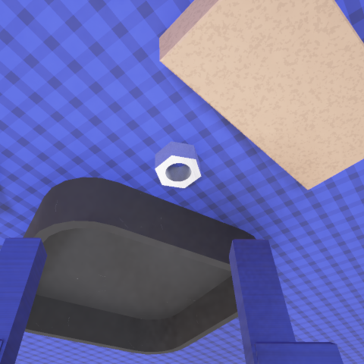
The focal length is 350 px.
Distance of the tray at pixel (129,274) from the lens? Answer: 32.3 cm.
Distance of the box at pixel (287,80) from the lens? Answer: 16.4 cm.
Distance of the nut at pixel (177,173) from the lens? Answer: 23.0 cm.
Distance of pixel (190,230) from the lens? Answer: 25.1 cm.
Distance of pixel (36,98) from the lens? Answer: 19.1 cm.
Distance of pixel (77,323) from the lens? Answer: 35.0 cm.
